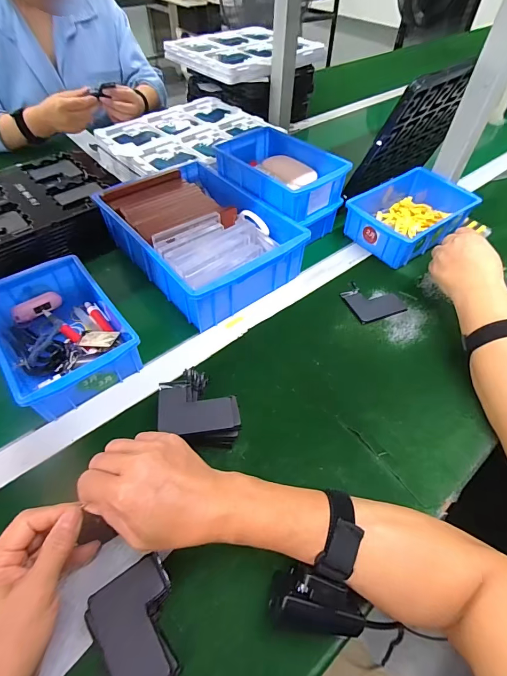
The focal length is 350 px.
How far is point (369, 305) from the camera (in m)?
0.532
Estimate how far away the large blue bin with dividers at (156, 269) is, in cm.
54.1
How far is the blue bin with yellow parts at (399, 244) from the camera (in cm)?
60.8
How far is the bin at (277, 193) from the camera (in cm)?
57.5
